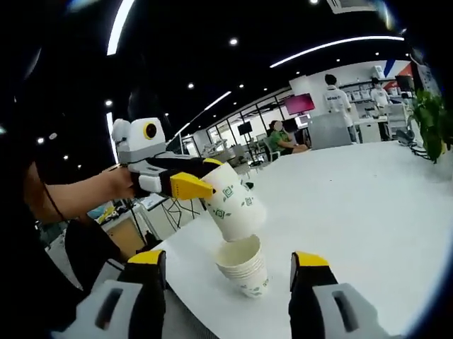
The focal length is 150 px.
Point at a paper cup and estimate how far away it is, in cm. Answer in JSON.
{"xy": [236, 211], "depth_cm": 16.4}
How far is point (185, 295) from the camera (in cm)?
25.1
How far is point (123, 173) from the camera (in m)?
0.200
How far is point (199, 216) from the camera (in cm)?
67.4
